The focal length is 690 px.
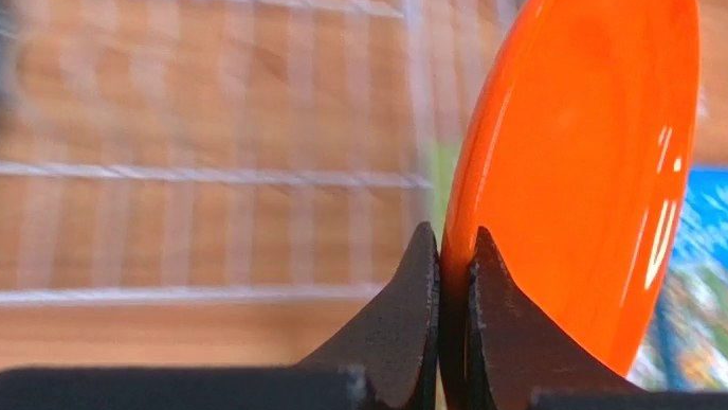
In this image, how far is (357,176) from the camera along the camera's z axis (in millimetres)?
408

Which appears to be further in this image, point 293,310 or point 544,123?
point 293,310

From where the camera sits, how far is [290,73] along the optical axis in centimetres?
42.0

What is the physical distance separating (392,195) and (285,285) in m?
0.081

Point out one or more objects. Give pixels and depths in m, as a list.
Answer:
- orange plate [584, 149]: 0.198 m

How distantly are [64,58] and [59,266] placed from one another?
11.5 centimetres

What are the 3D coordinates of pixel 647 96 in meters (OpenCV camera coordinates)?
(0.090, -0.034, 0.206)

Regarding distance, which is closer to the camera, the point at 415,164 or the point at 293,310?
the point at 293,310

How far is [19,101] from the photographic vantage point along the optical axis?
1.252 ft

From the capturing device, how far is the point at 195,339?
1.194 ft

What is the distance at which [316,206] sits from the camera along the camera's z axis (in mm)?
398

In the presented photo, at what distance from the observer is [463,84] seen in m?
0.444

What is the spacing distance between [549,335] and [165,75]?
1.173ft

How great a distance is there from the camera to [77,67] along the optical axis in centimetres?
39.4

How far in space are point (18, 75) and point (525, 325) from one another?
368mm

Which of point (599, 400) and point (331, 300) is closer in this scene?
point (599, 400)

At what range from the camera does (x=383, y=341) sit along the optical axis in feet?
0.284

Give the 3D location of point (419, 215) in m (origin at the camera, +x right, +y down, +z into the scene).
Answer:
(0.034, 0.006, 0.408)
